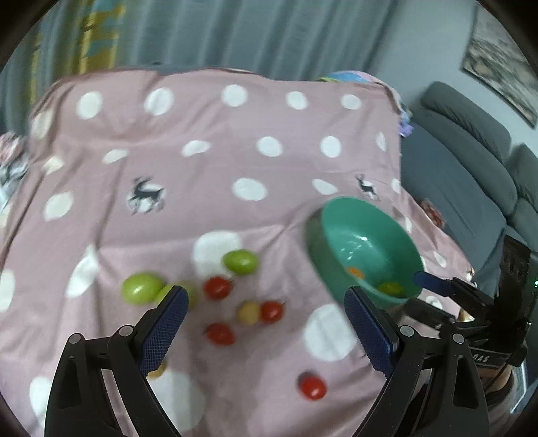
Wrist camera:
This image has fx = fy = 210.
How broad is the red tomato at column 217, row 287? Give it in m. Use a full sentence.
A grasp on the red tomato at column 217, row 287 requires a jaw opening of about 0.030 m.
What is the real-world size of the green fruit at column 241, row 261 at its longest? Give it in m. Use a full sentence.
A ruler laid along the green fruit at column 241, row 261 would read about 0.045 m.
I need the width of the green fruit at column 241, row 261. Give it in m. Use a full sentence.
The green fruit at column 241, row 261 has a width of 0.032 m.
Which is farther from the spot the photo was taken from, the green bowl or the red tomato at column 217, row 287? Use a full sentence.
Between the red tomato at column 217, row 287 and the green bowl, the one that lies farther from the camera is the green bowl.
